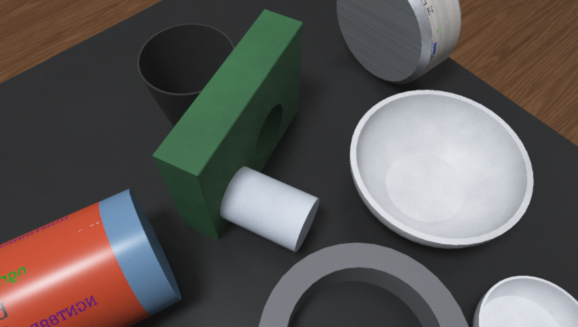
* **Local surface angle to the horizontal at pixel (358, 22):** 90°
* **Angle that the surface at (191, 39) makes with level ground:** 83°
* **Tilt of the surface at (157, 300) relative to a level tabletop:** 77°
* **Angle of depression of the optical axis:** 59°
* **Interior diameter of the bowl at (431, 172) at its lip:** 9.4 cm
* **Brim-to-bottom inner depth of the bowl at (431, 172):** 3.1 cm
